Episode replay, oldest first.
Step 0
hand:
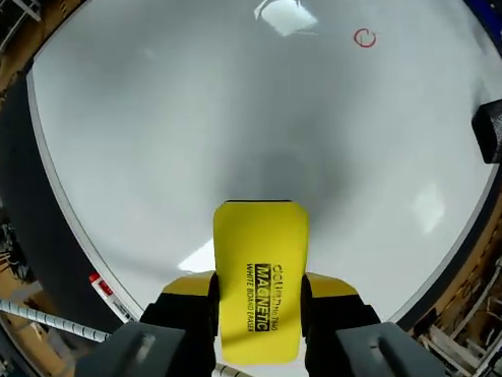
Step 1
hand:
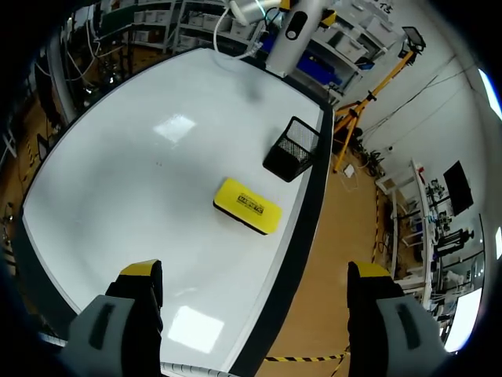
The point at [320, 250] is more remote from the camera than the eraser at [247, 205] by 100.3 cm.
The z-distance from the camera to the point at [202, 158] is 29.4 cm.
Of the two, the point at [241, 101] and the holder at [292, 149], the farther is the point at [241, 101].
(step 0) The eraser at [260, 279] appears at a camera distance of 10.2 cm.
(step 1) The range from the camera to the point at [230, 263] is 24.2 cm.
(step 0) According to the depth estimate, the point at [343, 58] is 15.8 cm from the camera.
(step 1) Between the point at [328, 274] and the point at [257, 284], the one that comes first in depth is the point at [257, 284].
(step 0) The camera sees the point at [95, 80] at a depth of 15.6 cm.
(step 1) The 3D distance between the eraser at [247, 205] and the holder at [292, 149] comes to 12.0 cm.
